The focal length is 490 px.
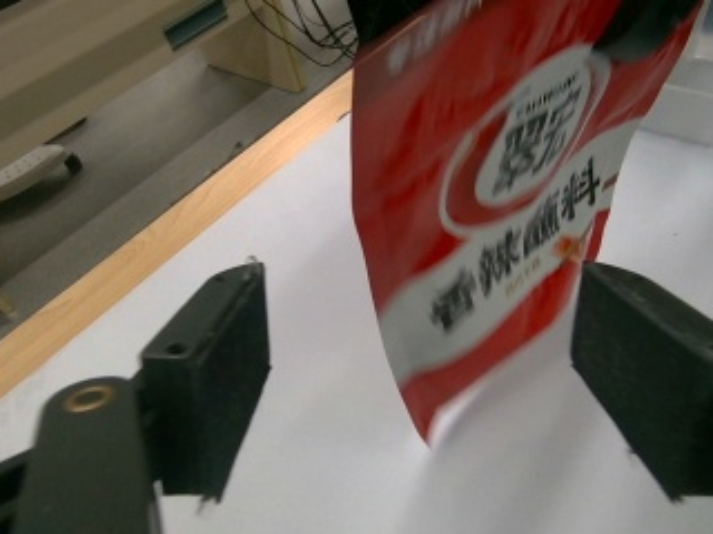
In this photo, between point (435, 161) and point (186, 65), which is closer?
point (435, 161)

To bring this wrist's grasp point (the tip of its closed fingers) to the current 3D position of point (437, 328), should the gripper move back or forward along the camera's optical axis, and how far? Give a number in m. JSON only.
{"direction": "forward", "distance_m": 0.082}

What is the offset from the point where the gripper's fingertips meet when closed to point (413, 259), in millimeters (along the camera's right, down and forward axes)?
(6, -10, 50)

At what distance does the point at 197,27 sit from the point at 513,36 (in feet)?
5.03

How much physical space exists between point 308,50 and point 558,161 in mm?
1801

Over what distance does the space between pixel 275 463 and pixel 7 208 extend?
5.973 ft

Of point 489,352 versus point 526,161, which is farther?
point 489,352

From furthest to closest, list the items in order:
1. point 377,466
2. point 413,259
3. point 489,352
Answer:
point 377,466 → point 489,352 → point 413,259

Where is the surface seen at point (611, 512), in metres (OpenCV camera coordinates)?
(0.129, 0.124, 0.238)

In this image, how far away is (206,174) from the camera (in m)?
1.56

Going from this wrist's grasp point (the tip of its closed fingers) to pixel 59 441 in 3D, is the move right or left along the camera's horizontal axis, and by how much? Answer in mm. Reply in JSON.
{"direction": "left", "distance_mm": 48}

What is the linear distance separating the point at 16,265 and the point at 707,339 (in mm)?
1759

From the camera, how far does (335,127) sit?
0.50 meters

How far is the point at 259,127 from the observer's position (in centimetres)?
167.4

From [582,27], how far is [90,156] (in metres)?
1.96

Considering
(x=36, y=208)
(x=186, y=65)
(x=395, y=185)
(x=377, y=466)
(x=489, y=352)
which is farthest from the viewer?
(x=186, y=65)

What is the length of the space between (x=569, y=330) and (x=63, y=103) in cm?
138.8

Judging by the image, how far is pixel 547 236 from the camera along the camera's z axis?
0.688ft

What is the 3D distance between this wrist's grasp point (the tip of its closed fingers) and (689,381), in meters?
0.06

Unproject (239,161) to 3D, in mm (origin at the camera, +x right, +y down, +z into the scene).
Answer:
(-128, -116, 535)

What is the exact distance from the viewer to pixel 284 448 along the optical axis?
298mm

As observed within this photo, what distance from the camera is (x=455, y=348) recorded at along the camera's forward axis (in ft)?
0.69

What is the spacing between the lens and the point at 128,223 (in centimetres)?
148.5

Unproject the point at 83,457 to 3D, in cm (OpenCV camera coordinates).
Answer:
(-3.1, 2.2, 5.6)

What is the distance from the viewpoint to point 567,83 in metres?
0.16

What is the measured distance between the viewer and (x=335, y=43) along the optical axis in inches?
71.07

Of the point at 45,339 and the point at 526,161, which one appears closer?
the point at 526,161
